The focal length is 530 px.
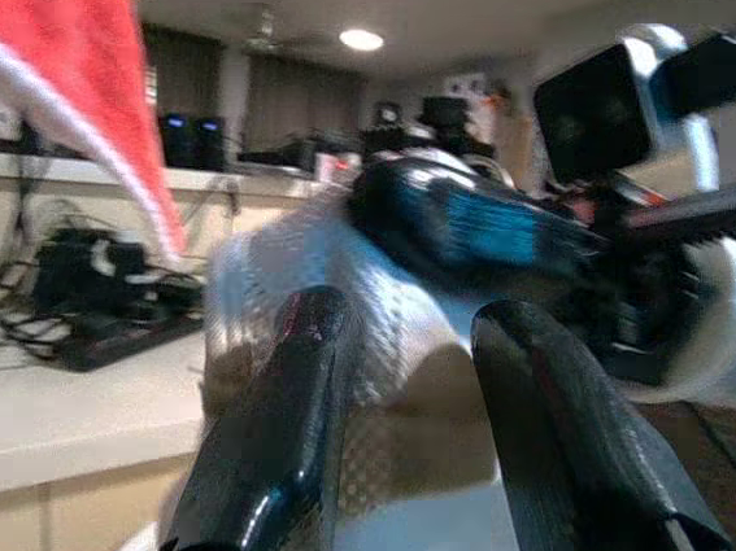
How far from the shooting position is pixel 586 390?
67 millimetres

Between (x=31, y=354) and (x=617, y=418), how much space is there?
714 millimetres

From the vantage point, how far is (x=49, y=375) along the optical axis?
0.574 meters

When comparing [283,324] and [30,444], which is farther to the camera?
[30,444]

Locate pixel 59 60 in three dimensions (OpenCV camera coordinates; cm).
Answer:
(-15.7, -11.0, 26.6)

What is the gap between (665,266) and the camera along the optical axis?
0.541 feet

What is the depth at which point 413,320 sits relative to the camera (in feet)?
0.344

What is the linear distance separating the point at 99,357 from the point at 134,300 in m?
0.188

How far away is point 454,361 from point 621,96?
0.116m

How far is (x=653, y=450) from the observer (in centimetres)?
6.1

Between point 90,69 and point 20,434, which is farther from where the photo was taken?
point 20,434

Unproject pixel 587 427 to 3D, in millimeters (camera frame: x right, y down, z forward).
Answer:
(26, 18, 63)

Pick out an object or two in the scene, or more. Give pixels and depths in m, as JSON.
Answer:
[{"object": "knit fabric", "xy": [391, 350], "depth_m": 0.100}]

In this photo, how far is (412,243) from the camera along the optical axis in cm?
11.2

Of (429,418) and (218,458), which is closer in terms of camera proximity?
(218,458)

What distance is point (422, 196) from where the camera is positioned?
109 millimetres

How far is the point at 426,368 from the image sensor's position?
101 mm

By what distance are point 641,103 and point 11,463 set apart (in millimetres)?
500
